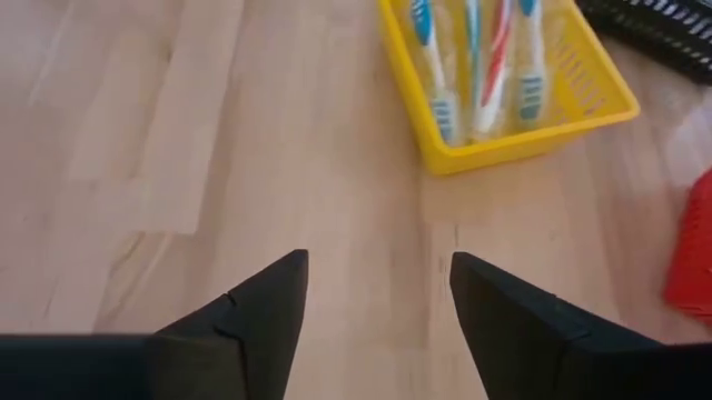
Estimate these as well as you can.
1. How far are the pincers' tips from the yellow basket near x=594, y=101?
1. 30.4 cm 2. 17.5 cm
2
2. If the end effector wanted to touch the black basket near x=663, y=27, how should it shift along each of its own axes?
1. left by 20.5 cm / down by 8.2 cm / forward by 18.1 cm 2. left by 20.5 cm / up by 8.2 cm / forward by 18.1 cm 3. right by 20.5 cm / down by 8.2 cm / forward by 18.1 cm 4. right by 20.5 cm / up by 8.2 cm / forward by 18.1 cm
4
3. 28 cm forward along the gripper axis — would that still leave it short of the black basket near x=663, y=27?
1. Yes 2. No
2
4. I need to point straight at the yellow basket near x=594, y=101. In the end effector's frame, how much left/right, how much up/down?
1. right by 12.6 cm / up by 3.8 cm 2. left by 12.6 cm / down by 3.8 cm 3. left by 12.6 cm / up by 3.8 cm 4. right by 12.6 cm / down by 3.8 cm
1
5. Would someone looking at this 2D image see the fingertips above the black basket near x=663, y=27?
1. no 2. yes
1
